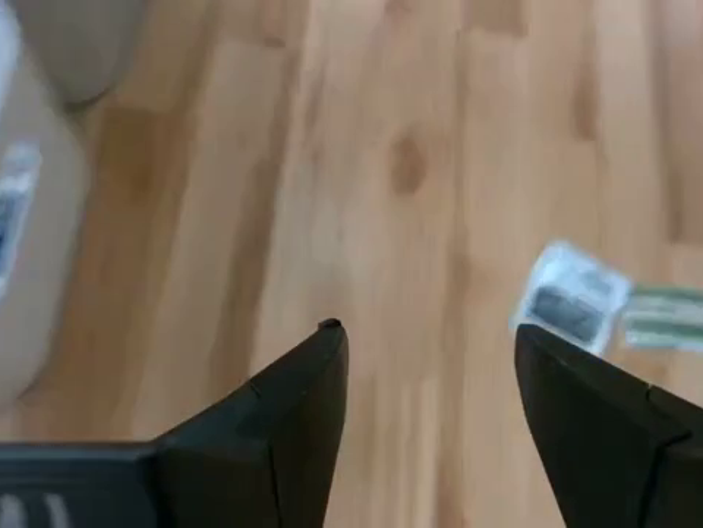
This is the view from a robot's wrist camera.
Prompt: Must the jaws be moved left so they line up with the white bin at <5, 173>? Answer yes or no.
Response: Yes

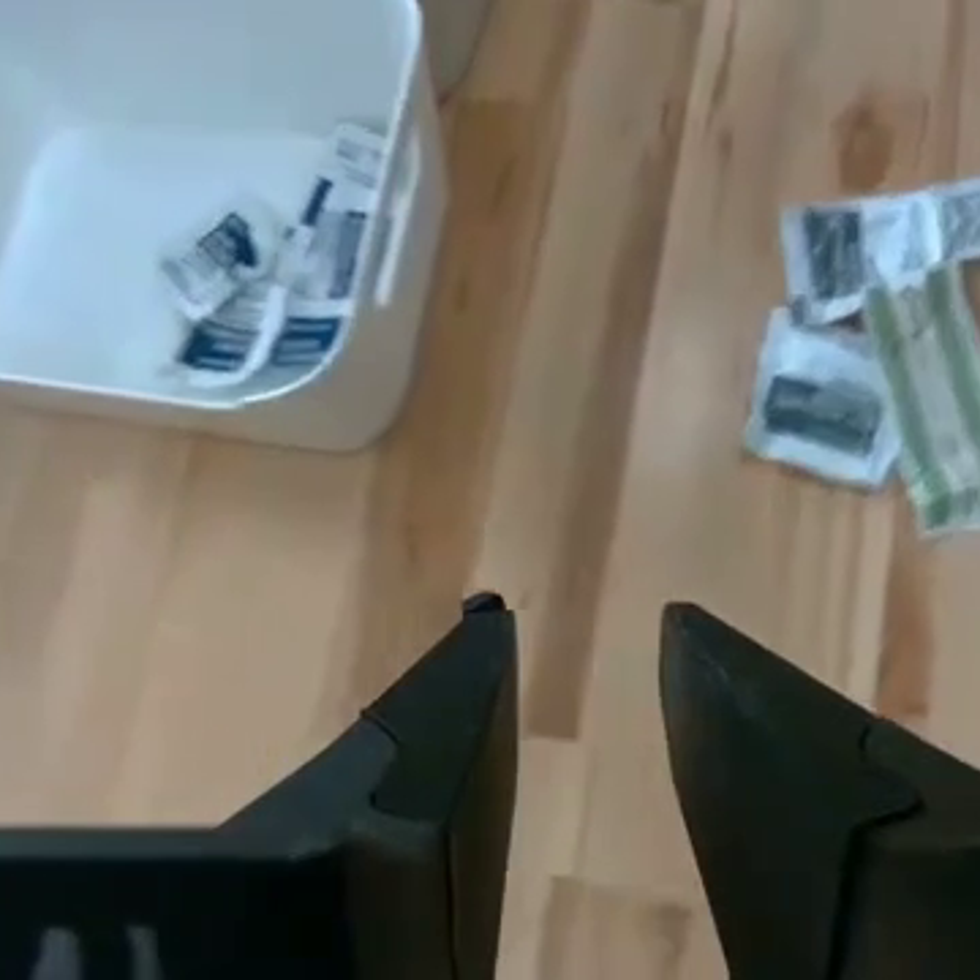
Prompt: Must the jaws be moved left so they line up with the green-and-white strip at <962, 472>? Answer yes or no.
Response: No

